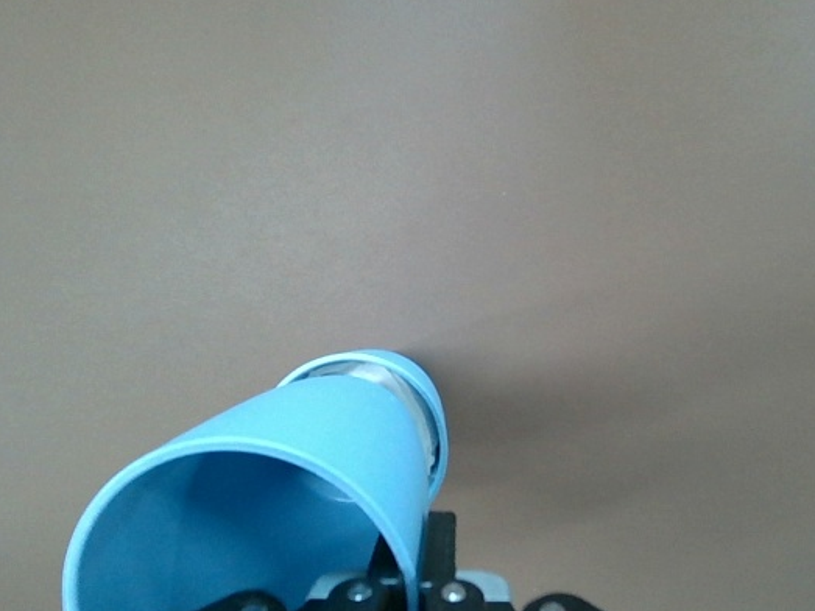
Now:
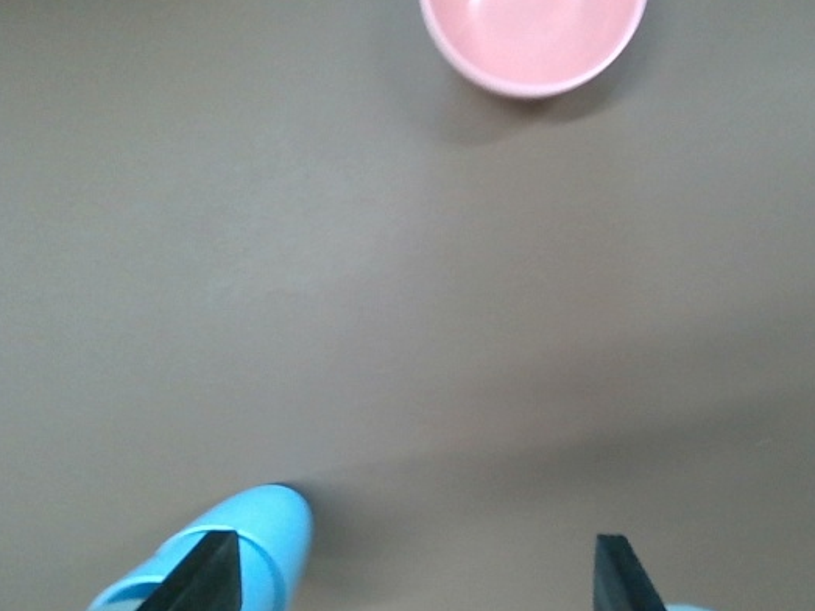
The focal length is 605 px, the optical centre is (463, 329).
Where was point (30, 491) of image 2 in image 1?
[78, 402]
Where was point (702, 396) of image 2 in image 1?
out of view
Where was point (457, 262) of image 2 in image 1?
[582, 40]
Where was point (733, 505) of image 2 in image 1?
out of view
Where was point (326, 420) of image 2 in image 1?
[439, 261]
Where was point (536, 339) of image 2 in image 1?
[692, 125]
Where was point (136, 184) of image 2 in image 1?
out of view
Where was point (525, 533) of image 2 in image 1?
[706, 377]
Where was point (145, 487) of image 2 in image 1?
[220, 378]
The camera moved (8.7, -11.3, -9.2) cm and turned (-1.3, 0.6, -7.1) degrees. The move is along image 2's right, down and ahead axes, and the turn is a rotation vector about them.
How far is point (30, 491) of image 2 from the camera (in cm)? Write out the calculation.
Match in image 1: (78, 402)
Lens distortion: small
Corrected for the turn = (78, 402) rotated by (1.3, -0.6, 7.1) degrees = (64, 340)
Disparity in y = 340 - 491 = -151 px
Pixels from centre = 340 - 329 = 11 px
Depth = (focal length × move down - pixels from centre × move ahead) / disparity = (605 × (-11.3) - 11 × (-9.2)) / (-151) = (-6836.5 - (-101.2)) / (-151) = -6735.3 / (-151) = 44.6 cm
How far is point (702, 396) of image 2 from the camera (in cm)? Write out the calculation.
Match in image 1: out of view, so can't triangulate
Depth ≈ 43.3 cm
